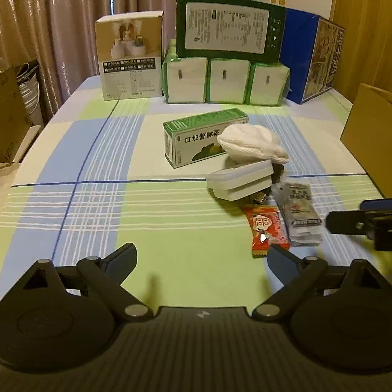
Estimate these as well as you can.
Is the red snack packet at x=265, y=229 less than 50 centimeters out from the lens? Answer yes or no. yes
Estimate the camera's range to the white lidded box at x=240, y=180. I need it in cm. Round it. approx. 22 centimeters
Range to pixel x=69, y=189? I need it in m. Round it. approx. 0.27 meters
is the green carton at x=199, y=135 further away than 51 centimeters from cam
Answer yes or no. no
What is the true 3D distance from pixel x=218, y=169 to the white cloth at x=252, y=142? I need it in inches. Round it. approx. 3 inches
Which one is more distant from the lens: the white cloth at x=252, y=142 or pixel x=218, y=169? pixel x=218, y=169
